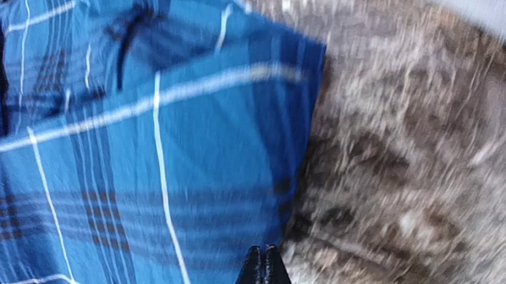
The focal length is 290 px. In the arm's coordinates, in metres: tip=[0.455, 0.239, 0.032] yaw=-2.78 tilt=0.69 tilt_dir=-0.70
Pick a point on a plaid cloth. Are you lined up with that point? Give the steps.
Plaid cloth: at (157, 102)
Spot straight below the gripper: (281, 240)
Error right in the picture ≈ -0.042 m
Error up in the picture ≈ 0.056 m
Picture right, in the arm's axes = (cos(yaw), sin(yaw)) = (cos(-2.78), sin(-2.78)) = (-0.935, -0.354)
Picture up, in the arm's axes = (-sin(yaw), cos(yaw)) = (0.354, -0.935)
Move = error right · picture right + error up · picture up = -0.042 · (-0.935, -0.354) + 0.056 · (0.354, -0.935) = (0.059, -0.037) m
Target = tip + move = (0.455, 0.239) + (0.059, -0.037) = (0.514, 0.202) m
Length of the move = √(0.059² + (-0.037)²) = 0.070 m
Lined up (within 0.02 m)? 0.070 ≥ 0.02, so no
